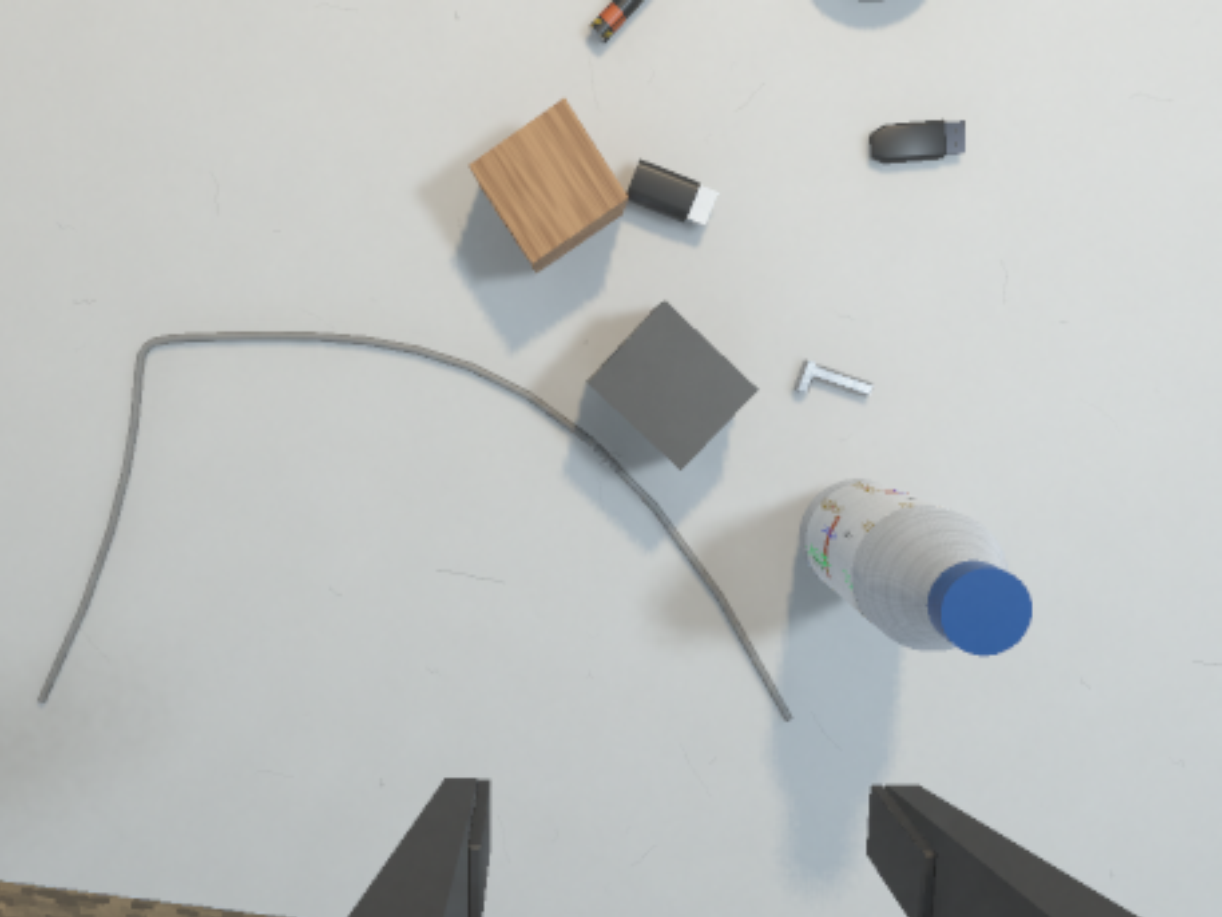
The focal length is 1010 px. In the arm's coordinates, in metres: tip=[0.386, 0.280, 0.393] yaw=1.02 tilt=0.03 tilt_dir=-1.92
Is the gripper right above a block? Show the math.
Block: at (672, 386)
Where the gripper would land: (606, 508)
Error right in the picture ~ 0.024 m
Error up in the picture ~ 0.060 m
Picture right, in the arm's axes = (cos(yaw), sin(yaw)) = (cos(1.02), sin(1.02)) = (0.523, 0.852)
Picture up, in the arm's axes = (-sin(yaw), cos(yaw)) = (-0.852, 0.523)
Move = error right * picture right + error up * picture up = 0.024 * (0.523, 0.852) + 0.060 * (-0.852, 0.523) = (-0.039, 0.052) m
New position = tip + move = (0.386, 0.280) + (-0.039, 0.052) = (0.347, 0.332) m
Distance to move = sqrt((-0.039)**2 + 0.052**2) = 0.065 m
Lined up (within 0.02 m)? 0.065 >= 0.02, so no
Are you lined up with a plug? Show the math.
Plug: at (669, 193)
Where the gripper would land: (606, 508)
Error right in the picture ~ 0.025 m
Error up in the picture ~ 0.145 m
Picture right, in the arm's axes = (cos(yaw), sin(yaw)) = (cos(1.02), sin(1.02)) = (0.523, 0.852)
Picture up, in the arm's axes = (-sin(yaw), cos(yaw)) = (-0.852, 0.523)
Move = error right * picture right + error up * picture up = 0.025 * (0.523, 0.852) + 0.145 * (-0.852, 0.523) = (-0.110, 0.097) m
New position = tip + move = (0.386, 0.280) + (-0.110, 0.097) = (0.276, 0.377) m
Distance to move = sqrt((-0.110)**2 + 0.097**2) = 0.147 m
Lined up (within 0.02 m)? 0.147 >= 0.02, so no
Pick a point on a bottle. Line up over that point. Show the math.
Bottle: at (915, 568)
Where the gripper would land: (606, 508)
Error right in the picture ~ 0.106 m
Error up in the picture ~ -0.002 m
Picture right, in the arm's axes = (cos(yaw), sin(yaw)) = (cos(1.02), sin(1.02)) = (0.523, 0.852)
Picture up, in the arm's axes = (-sin(yaw), cos(yaw)) = (-0.852, 0.523)
Move = error right * picture right + error up * picture up = 0.106 * (0.523, 0.852) + (-0.002) * (-0.852, 0.523) = (0.057, 0.089) m
New position = tip + move = (0.386, 0.280) + (0.057, 0.089) = (0.443, 0.369) m
Distance to move = sqrt(0.057**2 + 0.089**2) = 0.106 m
Lined up already (within 0.02 m)? 0.106 >= 0.02, so no
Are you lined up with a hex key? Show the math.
Hex key: at (830, 378)
Where the gripper would land: (606, 508)
Error right in the picture ~ 0.103 m
Error up in the picture ~ 0.064 m
Picture right, in the arm's axes = (cos(yaw), sin(yaw)) = (cos(1.02), sin(1.02)) = (0.523, 0.852)
Picture up, in the arm's axes = (-sin(yaw), cos(yaw)) = (-0.852, 0.523)
Move = error right * picture right + error up * picture up = 0.103 * (0.523, 0.852) + 0.064 * (-0.852, 0.523) = (-0.001, 0.121) m
New position = tip + move = (0.386, 0.280) + (-0.001, 0.121) = (0.385, 0.401) m
Distance to move = sqrt((-0.001)**2 + 0.121**2) = 0.121 m
Lined up (within 0.02 m)? 0.121 >= 0.02, so no
